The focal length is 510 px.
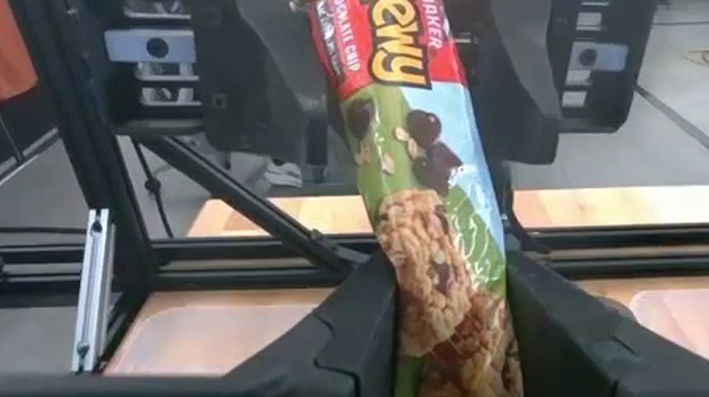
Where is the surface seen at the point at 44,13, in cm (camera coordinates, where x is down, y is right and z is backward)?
(-15.1, -24.9, -43.1)

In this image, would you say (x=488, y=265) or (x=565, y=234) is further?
(x=565, y=234)

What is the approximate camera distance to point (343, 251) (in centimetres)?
54.1

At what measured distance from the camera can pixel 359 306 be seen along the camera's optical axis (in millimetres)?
77

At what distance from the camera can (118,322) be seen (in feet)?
1.736

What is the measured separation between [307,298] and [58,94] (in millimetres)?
295

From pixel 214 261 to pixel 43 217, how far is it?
6.970ft

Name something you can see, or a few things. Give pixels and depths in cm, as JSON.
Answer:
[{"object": "red-and-green granola bar", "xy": [431, 211], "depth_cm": 9.4}]

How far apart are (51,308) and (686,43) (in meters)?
4.799

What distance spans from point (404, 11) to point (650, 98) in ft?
11.652

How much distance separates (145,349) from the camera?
0.494 m

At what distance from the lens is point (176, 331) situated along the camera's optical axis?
0.508 metres

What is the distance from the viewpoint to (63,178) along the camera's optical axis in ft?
8.725

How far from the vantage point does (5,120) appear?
277.7cm

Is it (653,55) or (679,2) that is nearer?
(653,55)

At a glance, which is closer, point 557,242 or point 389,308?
point 389,308

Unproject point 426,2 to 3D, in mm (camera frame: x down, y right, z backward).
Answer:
(-41, 15, -105)

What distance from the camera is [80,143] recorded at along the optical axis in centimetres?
48.7
